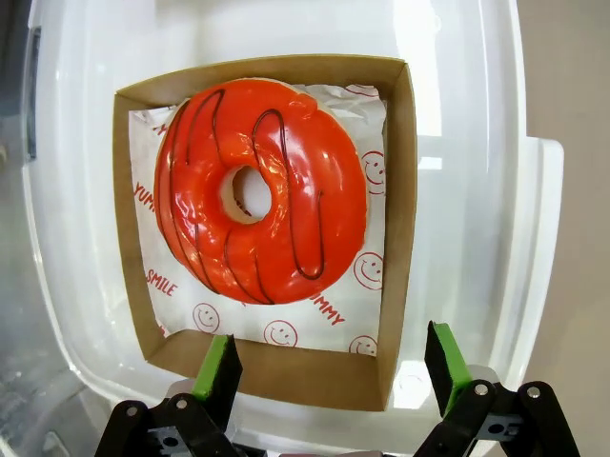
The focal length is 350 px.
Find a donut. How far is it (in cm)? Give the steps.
Pixel: (278, 257)
Edge pixels: (260, 78), (260, 304)
Size in the image = 304 - 78 = 226 px
True size ~ 9.0 cm
Distance from the camera = focal length * true size / size in the image = 350 * 9.0 / 226 = 13.9 cm
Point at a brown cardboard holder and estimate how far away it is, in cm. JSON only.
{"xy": [306, 376], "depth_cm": 16.2}
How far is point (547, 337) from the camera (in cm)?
14.4
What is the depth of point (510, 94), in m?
0.112
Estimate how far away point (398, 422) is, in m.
0.170
